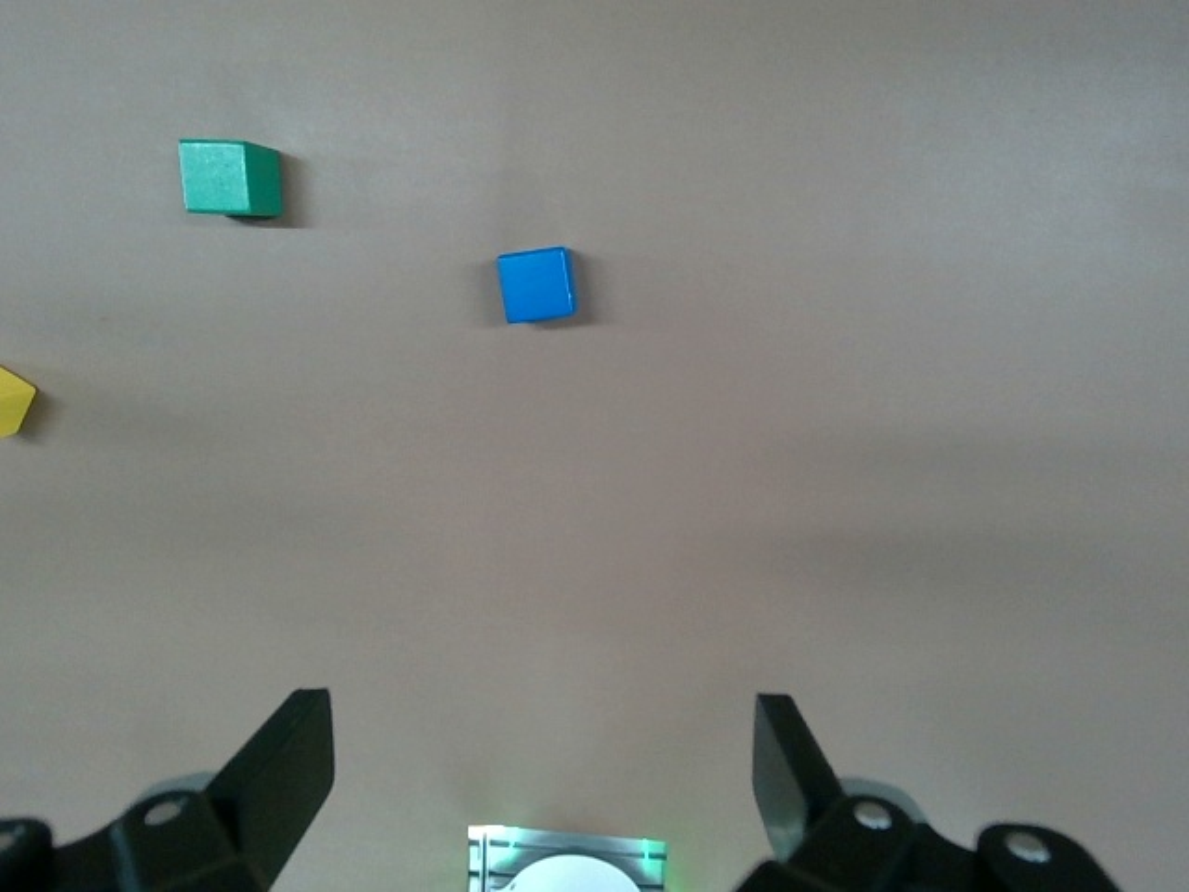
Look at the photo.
- If this photo were flipped top-to-bottom, would the blue cube at (534,277) be to the right or left of the yellow cube at (19,391)?
= right
- Hauling the blue cube at (534,277) over to the yellow cube at (19,391), which side of the blue cube at (534,277) is the leading side, left or right?
= left
- If the image were rotated by four quarter turns, would the green cube at (229,177) sit on the left or right?
= left
